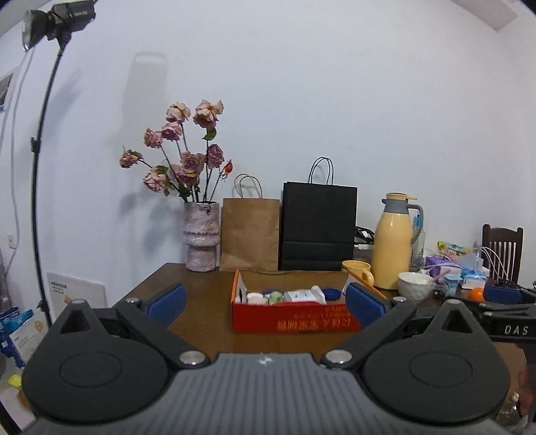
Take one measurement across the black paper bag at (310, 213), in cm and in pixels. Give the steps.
Physical size: about 25.7 cm
Edge pixels: (281, 212), (355, 216)
Apparent size = sqrt((355 - 281)^2 + (216 - 212)^2) = 74 px
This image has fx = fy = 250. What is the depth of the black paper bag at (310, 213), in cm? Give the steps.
Depth = focal length * physical size / apparent size = 250 * 25.7 / 74 = 86.8 cm
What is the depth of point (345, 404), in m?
0.04
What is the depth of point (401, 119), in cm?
90.5
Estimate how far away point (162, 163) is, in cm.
89.5
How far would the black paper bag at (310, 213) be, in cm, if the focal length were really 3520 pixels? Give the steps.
Depth = focal length * physical size / apparent size = 3520 * 25.7 / 74 = 1222.5 cm
